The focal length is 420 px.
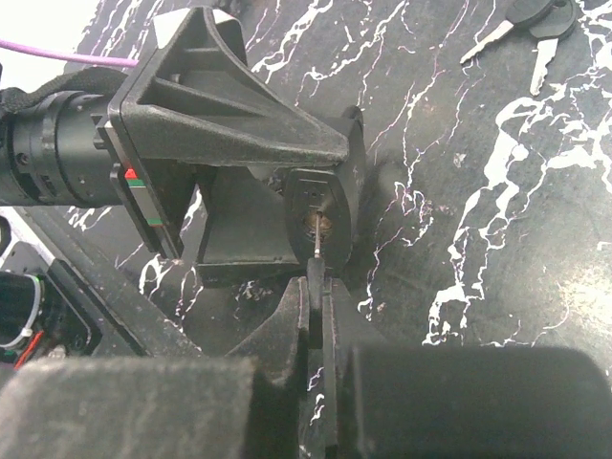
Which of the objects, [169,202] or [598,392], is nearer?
[598,392]

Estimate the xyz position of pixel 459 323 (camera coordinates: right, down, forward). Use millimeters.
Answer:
(72, 44, 190)

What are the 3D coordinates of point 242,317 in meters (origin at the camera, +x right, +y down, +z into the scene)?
(-0.040, 0.055, 0.261)

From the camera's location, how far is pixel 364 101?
0.263 metres

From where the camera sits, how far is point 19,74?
56.9 cm

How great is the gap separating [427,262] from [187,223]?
0.187m

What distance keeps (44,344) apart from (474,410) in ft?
1.377

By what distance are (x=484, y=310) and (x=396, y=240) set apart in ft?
0.189

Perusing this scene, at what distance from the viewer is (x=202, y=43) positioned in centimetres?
20.2

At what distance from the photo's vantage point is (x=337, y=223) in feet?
0.571

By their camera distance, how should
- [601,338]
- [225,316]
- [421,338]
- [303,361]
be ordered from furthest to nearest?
[225,316], [421,338], [601,338], [303,361]

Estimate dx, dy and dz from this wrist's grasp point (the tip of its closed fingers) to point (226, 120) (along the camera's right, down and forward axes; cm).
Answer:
(-3.1, -6.3, 2.0)

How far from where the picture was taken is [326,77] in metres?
0.287

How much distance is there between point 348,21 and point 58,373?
1.011 ft

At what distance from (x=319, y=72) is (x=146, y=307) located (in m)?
0.214

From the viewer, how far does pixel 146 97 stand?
15.4 cm

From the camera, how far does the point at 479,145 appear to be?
0.213m

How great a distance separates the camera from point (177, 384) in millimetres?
33

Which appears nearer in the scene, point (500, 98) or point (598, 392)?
point (598, 392)

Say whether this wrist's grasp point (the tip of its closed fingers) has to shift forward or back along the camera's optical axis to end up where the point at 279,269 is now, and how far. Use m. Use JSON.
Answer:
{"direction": "forward", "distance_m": 0.059}

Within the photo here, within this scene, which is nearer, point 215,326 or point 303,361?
point 303,361

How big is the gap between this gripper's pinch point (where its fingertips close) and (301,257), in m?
0.043

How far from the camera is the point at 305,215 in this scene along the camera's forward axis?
0.572ft

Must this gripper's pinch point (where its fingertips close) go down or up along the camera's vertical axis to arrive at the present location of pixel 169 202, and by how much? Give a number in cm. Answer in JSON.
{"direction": "up", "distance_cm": 3.1}

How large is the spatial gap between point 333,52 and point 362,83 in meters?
0.042

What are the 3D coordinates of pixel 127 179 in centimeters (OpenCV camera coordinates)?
(-7.2, -2.0, 17.1)

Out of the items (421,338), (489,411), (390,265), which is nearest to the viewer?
(489,411)
